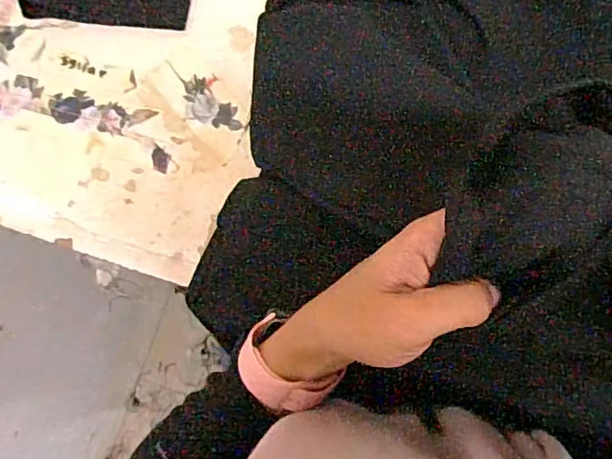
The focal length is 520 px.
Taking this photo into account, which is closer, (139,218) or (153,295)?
(139,218)

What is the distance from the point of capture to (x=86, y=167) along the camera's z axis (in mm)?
453

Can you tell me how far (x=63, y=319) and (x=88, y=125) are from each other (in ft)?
0.52

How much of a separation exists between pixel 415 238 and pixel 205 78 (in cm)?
28.3

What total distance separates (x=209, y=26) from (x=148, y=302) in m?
0.24

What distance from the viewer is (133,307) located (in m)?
0.48

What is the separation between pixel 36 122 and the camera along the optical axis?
1.537 feet

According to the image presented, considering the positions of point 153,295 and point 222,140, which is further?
point 153,295

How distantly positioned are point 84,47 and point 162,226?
0.564 feet

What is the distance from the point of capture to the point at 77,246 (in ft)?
1.46

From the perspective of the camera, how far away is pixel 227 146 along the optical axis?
1.399 feet

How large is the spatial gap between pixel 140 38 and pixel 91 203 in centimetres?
14.5

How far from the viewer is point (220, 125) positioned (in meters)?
0.43

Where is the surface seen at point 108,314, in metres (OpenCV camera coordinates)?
(-0.165, 0.072, 0.467)

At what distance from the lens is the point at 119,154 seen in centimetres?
44.8

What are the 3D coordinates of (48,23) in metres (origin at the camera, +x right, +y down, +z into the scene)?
(-0.219, -0.178, 0.472)

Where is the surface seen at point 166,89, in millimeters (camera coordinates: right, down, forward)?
(-114, -117, 446)

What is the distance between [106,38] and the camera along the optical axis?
460mm

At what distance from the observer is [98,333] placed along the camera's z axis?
46.2 cm

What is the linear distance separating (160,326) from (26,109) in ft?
0.71
